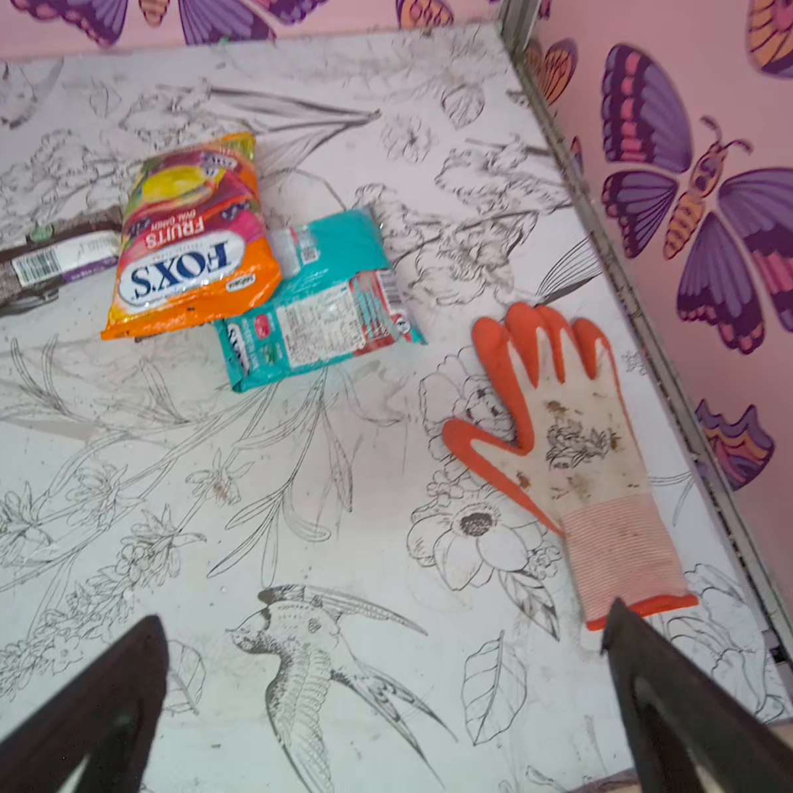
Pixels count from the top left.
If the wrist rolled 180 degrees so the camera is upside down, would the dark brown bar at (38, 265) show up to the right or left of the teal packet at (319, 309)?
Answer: right
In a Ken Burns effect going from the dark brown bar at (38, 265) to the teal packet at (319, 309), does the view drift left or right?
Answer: right
